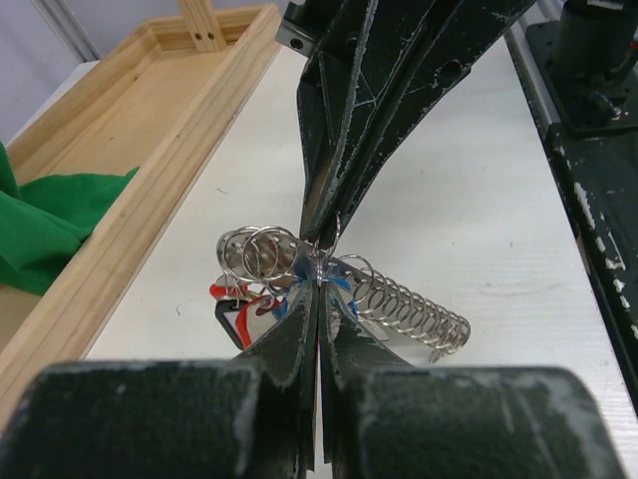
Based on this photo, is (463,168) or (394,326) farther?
(463,168)

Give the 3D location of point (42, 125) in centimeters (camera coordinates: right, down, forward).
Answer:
(-34.8, -13.9, 47.3)

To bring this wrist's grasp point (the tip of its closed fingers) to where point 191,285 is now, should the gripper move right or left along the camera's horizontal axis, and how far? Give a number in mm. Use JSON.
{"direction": "left", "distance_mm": 110}

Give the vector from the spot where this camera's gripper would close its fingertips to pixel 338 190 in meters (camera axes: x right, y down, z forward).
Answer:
(0.007, -0.037, -0.002)

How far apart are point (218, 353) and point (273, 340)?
214mm

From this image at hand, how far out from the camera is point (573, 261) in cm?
27.1

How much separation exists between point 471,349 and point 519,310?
4.4 centimetres

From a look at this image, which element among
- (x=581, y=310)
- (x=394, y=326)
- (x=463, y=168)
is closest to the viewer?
(x=394, y=326)

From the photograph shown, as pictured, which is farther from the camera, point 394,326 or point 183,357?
point 183,357

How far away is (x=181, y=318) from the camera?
1.016 feet

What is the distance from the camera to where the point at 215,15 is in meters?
0.565

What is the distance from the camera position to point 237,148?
43.6 centimetres

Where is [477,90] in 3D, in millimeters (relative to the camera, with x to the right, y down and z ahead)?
(161, -158, 411)

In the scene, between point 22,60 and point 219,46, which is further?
point 22,60

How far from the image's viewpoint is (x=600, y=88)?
35.4cm

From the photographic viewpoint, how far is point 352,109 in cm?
13.5

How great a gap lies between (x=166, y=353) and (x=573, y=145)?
376 mm

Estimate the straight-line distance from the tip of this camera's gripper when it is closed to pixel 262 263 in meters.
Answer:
0.024

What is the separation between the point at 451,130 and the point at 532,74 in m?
0.115

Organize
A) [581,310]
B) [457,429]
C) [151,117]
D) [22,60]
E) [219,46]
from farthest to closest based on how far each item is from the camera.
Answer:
1. [22,60]
2. [219,46]
3. [151,117]
4. [581,310]
5. [457,429]

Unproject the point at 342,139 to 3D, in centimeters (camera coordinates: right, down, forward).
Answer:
(0.6, -3.6, 14.0)

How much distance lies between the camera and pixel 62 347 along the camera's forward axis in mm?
287

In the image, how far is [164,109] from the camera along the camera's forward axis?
517mm

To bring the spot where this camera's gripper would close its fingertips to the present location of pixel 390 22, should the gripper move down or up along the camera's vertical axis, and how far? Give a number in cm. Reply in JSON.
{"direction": "up", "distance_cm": 8.8}

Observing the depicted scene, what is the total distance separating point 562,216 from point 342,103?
0.224 metres

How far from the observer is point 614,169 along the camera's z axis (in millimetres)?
307

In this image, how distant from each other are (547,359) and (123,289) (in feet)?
1.075
